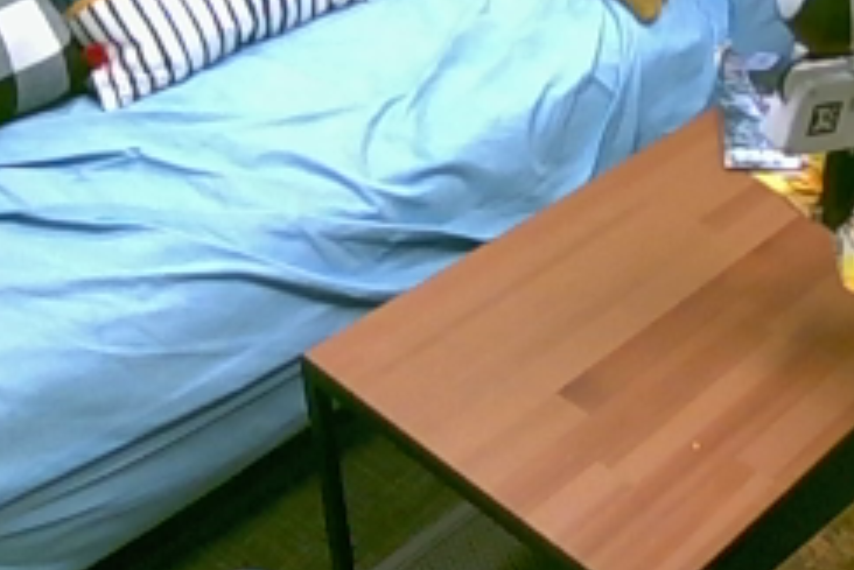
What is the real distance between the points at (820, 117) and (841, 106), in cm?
2.4
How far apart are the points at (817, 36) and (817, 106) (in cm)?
14.9
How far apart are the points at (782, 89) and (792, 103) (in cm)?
1.5
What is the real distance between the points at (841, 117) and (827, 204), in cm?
11.4
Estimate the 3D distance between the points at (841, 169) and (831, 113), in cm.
7.5
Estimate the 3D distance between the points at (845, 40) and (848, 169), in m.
0.229
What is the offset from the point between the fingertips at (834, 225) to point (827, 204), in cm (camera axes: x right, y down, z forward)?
-0.9, -2.0, -1.5
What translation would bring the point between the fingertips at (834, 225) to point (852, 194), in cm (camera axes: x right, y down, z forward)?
1.1, -2.9, -2.8
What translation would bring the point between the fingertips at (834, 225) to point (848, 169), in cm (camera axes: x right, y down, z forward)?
0.4, -5.1, -4.8
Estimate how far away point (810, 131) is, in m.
1.181
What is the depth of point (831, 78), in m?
1.161
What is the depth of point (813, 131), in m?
1.183
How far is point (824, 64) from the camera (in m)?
1.168
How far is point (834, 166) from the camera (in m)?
1.245
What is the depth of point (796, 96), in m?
1.155
